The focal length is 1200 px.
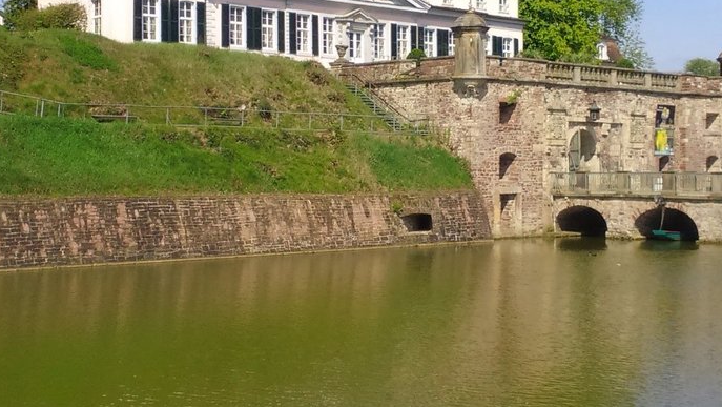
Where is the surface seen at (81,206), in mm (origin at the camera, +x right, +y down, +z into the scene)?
(-8100, 91, 34527)

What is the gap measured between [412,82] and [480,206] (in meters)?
6.35

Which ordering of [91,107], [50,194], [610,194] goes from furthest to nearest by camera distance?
[610,194], [91,107], [50,194]

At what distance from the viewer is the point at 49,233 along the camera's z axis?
110 feet

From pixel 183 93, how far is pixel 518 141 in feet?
45.7

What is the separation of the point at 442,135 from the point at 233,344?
2804 cm

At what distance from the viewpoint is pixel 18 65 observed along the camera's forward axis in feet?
138

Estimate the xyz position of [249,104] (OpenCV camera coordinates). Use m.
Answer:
(-4.28, -3.80, 45.89)

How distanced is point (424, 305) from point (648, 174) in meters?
21.7

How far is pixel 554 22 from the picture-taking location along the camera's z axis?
6748 centimetres

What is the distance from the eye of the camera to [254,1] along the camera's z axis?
52382 millimetres

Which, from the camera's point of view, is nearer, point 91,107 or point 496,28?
point 91,107

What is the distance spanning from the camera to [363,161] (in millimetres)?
45061

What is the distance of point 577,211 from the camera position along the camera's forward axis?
166 feet

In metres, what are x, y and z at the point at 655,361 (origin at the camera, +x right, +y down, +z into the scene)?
(5.33, 2.85, 22.01)

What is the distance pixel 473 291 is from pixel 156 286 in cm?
806

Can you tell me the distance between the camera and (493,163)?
48450 mm

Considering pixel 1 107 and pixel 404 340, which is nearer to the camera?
pixel 404 340

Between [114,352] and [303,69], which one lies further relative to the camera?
[303,69]

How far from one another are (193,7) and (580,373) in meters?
33.5

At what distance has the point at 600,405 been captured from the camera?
1843cm

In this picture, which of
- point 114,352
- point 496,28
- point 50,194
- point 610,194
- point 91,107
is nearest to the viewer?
point 114,352

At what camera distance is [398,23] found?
58.4 m
